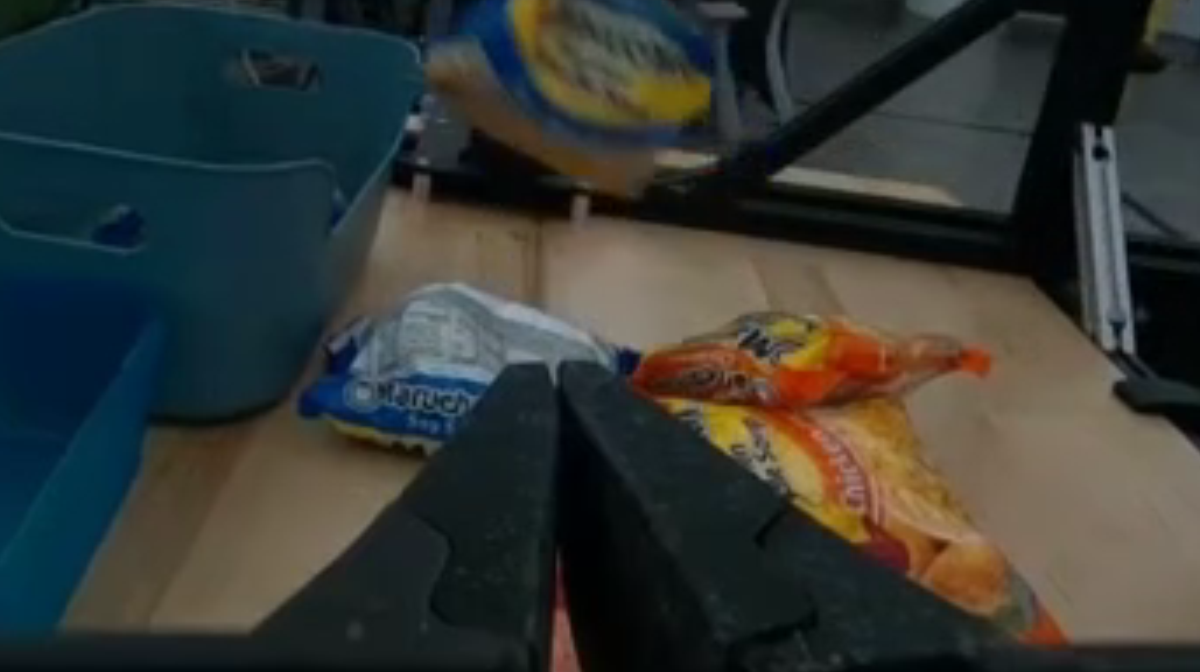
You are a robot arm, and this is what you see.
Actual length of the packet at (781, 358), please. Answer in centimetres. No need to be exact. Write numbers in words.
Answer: Sixteen centimetres.
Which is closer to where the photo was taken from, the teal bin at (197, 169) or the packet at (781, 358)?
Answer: The teal bin.
